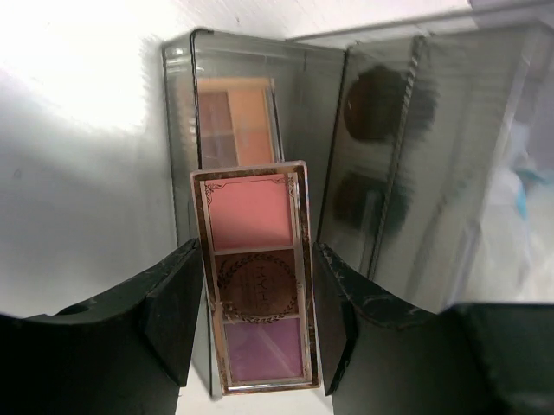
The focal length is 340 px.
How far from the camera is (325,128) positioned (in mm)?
247

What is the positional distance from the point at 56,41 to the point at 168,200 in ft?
0.36

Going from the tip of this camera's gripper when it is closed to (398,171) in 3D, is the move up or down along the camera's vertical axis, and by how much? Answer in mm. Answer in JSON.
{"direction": "up", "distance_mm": 38}

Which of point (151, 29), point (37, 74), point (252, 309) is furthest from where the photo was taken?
point (151, 29)

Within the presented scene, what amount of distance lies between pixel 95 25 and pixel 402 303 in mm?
203

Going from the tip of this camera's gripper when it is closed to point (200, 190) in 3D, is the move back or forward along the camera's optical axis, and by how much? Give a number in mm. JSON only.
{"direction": "back", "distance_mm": 20}

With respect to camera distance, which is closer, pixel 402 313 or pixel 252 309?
pixel 402 313

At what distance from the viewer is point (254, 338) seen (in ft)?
0.47

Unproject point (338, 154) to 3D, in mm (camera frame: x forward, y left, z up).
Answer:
(223, -44, 37)

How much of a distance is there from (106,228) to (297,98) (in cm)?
16.6

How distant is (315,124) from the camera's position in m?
0.25

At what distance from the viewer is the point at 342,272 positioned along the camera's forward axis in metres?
0.10

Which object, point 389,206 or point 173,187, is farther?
point 173,187

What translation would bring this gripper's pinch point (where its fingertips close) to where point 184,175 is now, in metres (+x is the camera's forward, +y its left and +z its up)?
(0.067, 0.049, 0.039)

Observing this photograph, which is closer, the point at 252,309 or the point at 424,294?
the point at 252,309

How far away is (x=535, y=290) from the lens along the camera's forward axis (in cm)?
21.7

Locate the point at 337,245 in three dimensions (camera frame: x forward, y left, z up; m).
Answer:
(0.229, -0.045, -0.024)

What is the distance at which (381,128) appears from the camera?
19.4 centimetres

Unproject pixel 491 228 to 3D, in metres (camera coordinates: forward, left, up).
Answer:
(0.157, -0.103, -0.008)

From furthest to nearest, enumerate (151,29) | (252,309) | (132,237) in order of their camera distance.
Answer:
(132,237) > (151,29) > (252,309)

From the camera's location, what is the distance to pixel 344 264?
112mm

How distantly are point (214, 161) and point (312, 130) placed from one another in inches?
3.19

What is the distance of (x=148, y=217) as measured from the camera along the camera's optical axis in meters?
0.23

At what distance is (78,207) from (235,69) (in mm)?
134

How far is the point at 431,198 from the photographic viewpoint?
0.17m

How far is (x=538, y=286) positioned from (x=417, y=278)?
0.10 metres

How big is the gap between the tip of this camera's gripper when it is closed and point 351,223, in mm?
89
